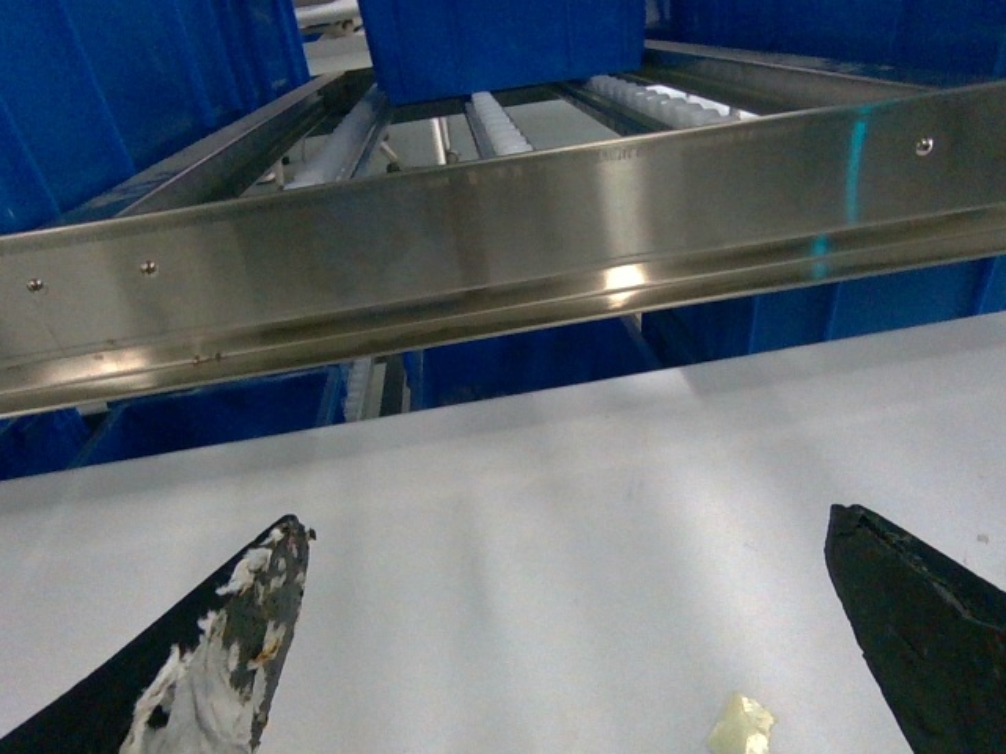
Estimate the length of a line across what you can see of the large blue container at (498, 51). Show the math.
True size ≈ 32.4 cm
Edges: (371, 51), (642, 51)
Size in the image = 642 − 371 = 271 px
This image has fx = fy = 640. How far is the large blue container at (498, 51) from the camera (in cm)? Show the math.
Depth = focal length × true size ÷ size in the image = 640 × 32.4 ÷ 271 = 76.5 cm
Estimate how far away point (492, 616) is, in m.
0.324
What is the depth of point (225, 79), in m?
0.625
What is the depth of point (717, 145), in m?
0.327
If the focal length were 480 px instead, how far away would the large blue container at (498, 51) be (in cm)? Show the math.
Depth = focal length × true size ÷ size in the image = 480 × 32.4 ÷ 271 = 57.4 cm
